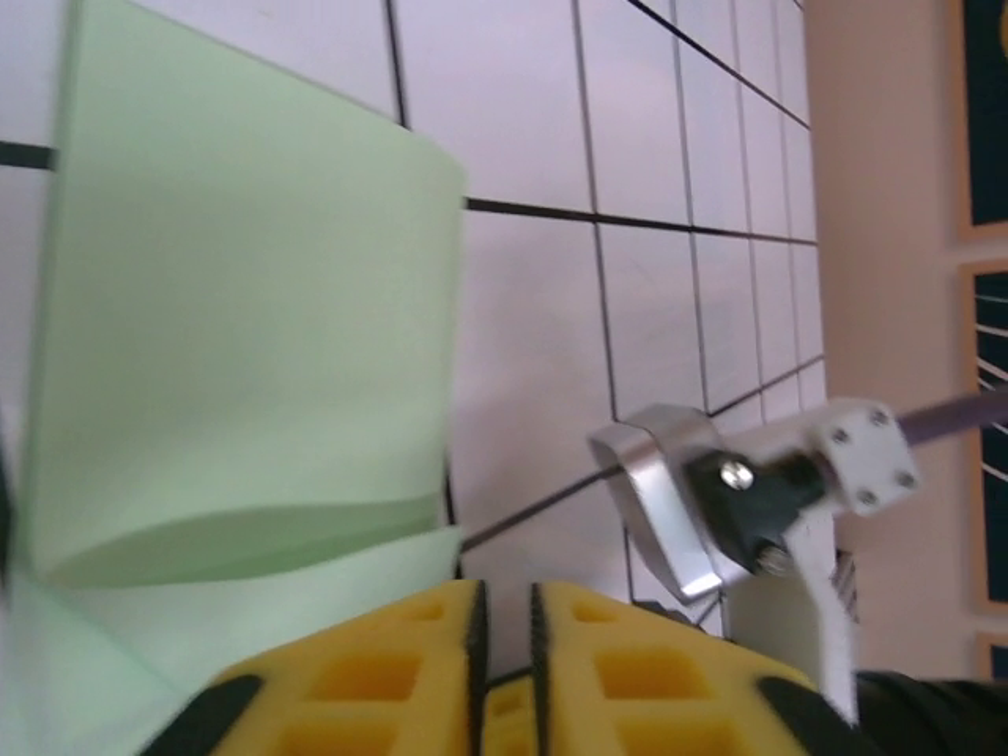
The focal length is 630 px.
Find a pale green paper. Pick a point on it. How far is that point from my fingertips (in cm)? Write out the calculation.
Where the fingertips would meet: at (510, 608), depth ≈ 9.4 cm
Pale green paper: at (243, 363), depth ≈ 13.1 cm
Ahead = object depth - fingertip depth = 13.1 - 9.4 = 3.7 cm
Right of the fingertips ≈ -5.6 cm
Down from the fingertips ≈ -3.8 cm
Straight-line distance = √(ahead² + right² + down²) = √(3.7² + (-5.6)² + (-3.8)²) = 7.7 cm
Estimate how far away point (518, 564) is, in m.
0.202
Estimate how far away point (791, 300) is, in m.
0.475
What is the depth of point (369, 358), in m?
0.157
